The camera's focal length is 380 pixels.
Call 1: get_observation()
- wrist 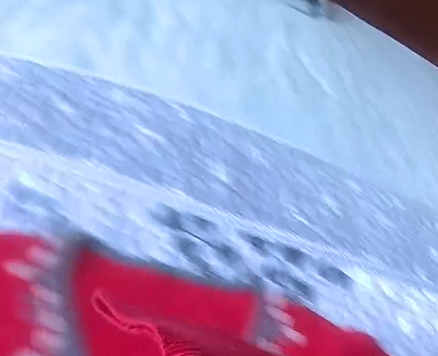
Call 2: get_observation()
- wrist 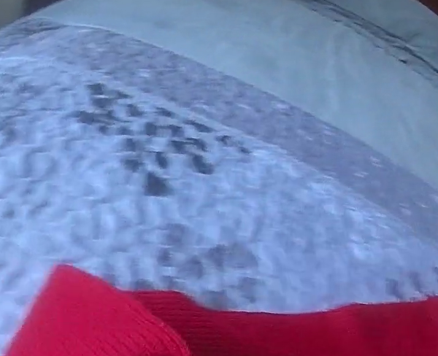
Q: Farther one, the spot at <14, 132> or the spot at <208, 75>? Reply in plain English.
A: Given the spot at <14, 132> and the spot at <208, 75>, the farther one from the lens is the spot at <208, 75>.
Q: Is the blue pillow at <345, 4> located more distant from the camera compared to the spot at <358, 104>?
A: yes
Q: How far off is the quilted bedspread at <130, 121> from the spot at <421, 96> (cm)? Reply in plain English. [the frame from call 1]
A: Straight-line distance, the spot at <421, 96> to the quilted bedspread at <130, 121>: 86.3 centimetres.
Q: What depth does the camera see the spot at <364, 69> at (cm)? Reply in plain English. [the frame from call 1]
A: From where the picture was taken, the spot at <364, 69> is about 83.3 centimetres away.
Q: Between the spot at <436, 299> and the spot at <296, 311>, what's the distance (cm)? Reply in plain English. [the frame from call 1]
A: The direct distance between the spot at <436, 299> and the spot at <296, 311> works out to 21.3 centimetres.
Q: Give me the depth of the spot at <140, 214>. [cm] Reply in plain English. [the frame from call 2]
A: The z-distance from the camera to the spot at <140, 214> is 31.0 centimetres.
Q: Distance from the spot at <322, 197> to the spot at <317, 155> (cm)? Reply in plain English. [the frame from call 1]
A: Measured in 3D, the distance from the spot at <317, 155> to the spot at <322, 197> is 7.6 centimetres.
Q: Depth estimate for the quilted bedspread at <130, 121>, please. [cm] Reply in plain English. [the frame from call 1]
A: Looking through the camera, the quilted bedspread at <130, 121> is about 39.8 centimetres away.
